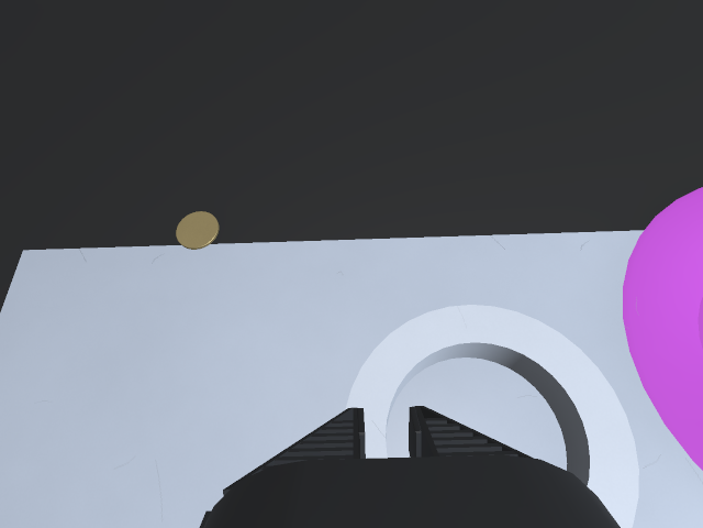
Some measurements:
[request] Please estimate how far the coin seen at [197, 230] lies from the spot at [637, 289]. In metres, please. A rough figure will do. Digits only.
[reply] 0.22
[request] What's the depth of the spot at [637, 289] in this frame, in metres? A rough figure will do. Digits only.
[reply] 0.21
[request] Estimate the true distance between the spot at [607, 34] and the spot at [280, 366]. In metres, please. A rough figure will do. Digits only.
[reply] 0.30
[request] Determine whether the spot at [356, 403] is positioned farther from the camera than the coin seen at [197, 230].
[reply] No.
